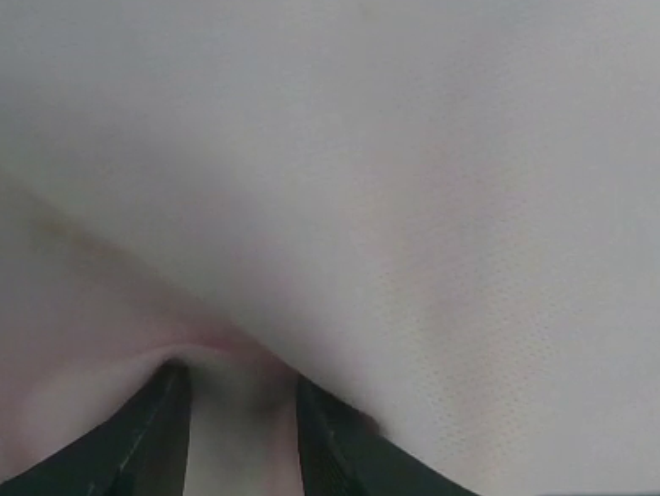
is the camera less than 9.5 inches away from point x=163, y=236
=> Yes
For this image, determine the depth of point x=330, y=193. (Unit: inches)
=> 5.9
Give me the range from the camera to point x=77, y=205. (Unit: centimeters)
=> 13.6
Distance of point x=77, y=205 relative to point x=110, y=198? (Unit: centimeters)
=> 0.7
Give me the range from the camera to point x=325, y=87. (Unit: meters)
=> 0.145
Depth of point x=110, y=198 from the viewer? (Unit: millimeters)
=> 137
